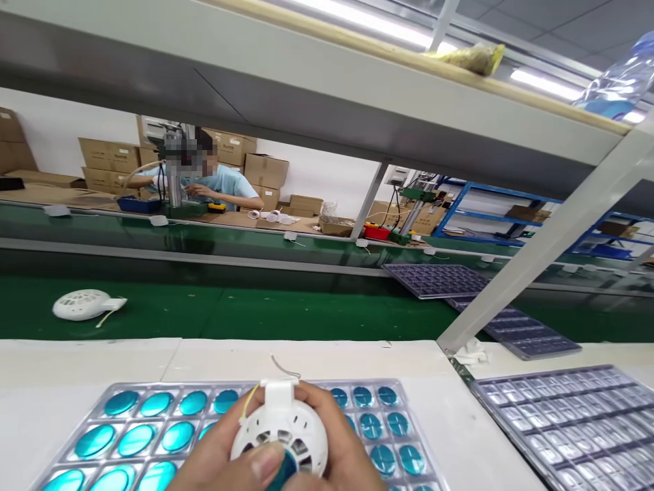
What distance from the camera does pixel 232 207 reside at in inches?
52.58

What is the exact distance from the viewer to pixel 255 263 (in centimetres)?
74.5

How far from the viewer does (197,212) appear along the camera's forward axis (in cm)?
96.2

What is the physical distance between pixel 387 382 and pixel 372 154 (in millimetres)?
848

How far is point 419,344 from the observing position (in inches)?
17.11

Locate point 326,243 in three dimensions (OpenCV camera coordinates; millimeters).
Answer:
(-5, -15, 1075)

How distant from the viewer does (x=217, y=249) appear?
1.459 metres

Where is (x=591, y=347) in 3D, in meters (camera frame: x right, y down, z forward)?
(0.651, 0.332, 0.543)

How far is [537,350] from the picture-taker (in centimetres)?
48.7

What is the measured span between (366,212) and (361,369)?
2.548ft

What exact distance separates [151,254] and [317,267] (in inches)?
19.79

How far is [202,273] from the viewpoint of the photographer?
44.05 inches

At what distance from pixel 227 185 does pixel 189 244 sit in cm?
50.9

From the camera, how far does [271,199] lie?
241.2cm

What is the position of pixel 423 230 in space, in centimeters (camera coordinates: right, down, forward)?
(139.8, -28.7, 315.1)

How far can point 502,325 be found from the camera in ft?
1.824

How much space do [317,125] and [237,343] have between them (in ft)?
2.492

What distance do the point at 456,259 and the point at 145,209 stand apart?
1481 mm
